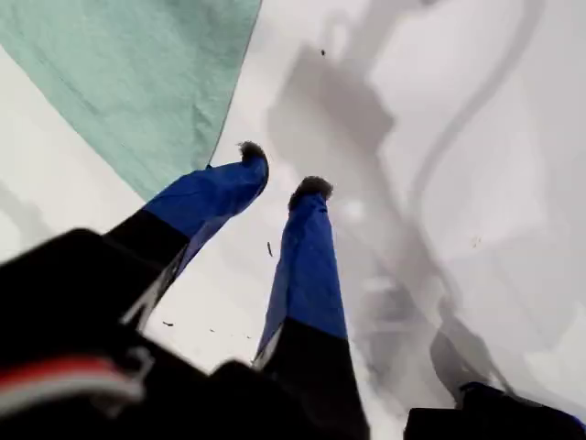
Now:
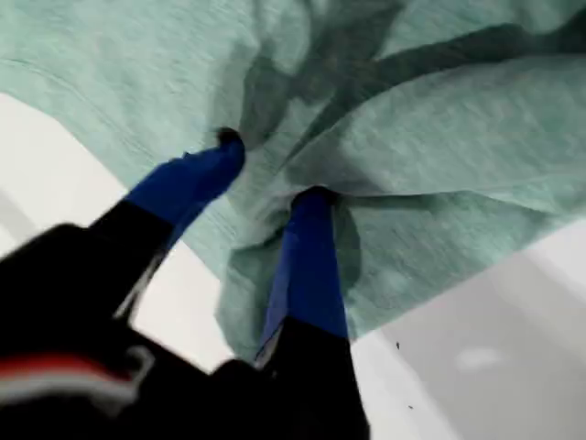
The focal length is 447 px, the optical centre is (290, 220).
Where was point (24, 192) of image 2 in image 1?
[14, 173]
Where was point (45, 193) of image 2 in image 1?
[27, 170]
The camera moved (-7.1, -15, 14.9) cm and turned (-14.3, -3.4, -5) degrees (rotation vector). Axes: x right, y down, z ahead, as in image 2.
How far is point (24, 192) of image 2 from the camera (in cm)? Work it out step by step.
In image 1: (14, 173)
Lens distortion: small
With the camera's turn undone = (14, 173) rotated by (14.3, 3.4, 5) degrees = (43, 34)
Disparity in y = 34 − 192 = -158 px
Pixels from centre = 34 − 220 = -186 px
Depth = (focal length × move down − pixels from centre × move ahead) / disparity = (447 × (-15) − (-186) × 14.9) / (-158) = (-6705 − (-2771.4)) / (-158) = -3933.6 / (-158) = 24.9 cm
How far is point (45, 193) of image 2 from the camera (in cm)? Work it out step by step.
In image 1: (27, 170)
Lens distortion: small
With the camera's turn undone = (27, 170) rotated by (14.3, 3.4, 5) degrees = (56, 32)
Disparity in y = 32 − 193 = -161 px
Pixels from centre = 32 − 220 = -188 px
Depth = (focal length × move down − pixels from centre × move ahead) / disparity = (447 × (-15) − (-188) × 14.9) / (-161) = (-6705 − (-2801.2)) / (-161) = -3903.8 / (-161) = 24.2 cm
